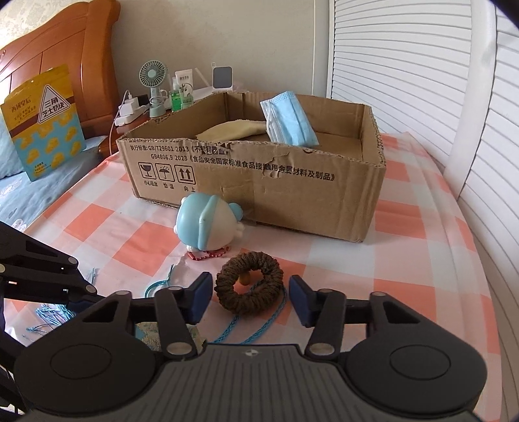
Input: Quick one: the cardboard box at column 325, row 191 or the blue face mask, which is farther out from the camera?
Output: the blue face mask
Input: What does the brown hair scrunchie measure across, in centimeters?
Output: approx. 5 centimetres
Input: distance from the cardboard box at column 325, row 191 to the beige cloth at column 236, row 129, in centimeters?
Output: approx. 21 centimetres
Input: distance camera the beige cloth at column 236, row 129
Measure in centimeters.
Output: approx. 33 centimetres
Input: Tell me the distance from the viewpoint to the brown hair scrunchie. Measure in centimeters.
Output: approx. 15 centimetres
